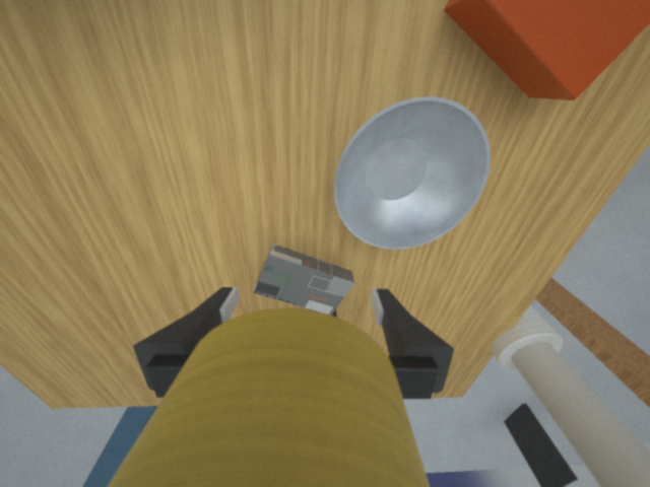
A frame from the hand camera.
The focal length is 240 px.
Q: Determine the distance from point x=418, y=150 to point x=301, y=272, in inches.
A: 6.2 inches
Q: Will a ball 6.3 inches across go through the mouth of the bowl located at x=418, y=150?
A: no
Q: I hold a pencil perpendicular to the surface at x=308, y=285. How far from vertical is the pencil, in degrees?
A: 0°
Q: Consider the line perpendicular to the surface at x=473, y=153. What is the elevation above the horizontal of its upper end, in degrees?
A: 27°
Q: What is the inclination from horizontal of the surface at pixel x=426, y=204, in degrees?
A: 45°
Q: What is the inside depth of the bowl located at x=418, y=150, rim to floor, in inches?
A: 1.5 inches
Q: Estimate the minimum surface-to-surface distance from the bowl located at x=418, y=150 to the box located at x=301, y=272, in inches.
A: 2.4 inches
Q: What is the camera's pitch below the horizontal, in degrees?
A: 57°
